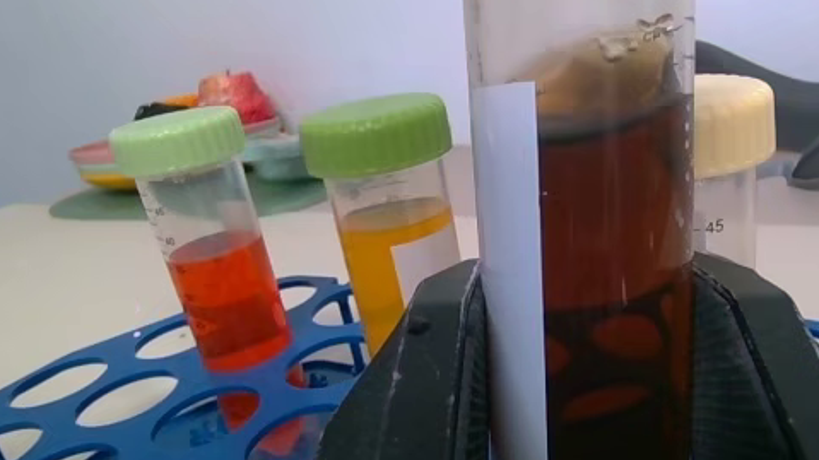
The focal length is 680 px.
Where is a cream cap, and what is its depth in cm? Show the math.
Position in the image: (732, 106)
Opposite edges: (735, 76), (735, 171)
Span in the image = 171 - 76 = 95 px
Actual span ~ 1.8 cm
Depth = focal length * actual span / span in the image = 680 * 1.8 / 95 = 12.9 cm
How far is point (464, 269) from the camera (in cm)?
8.8
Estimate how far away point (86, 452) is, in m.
0.176
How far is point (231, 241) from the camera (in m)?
0.198
